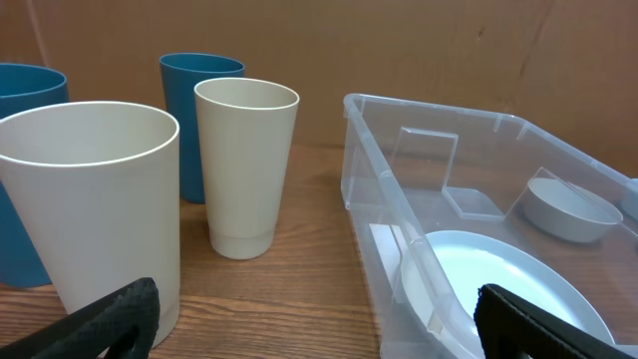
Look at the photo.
### If I want the fingers aimed exactly at the dark blue plastic cup at (32, 84), how do I shift them without going forward, in inches?
left: 9.3, up: 1.1

### The white bowl at (574, 215) — how far ahead of the fingertips along the approach axis, in inches?
9.9

### With respect to the gripper, is the white bowl at (574, 215) located on the left or on the right?
right

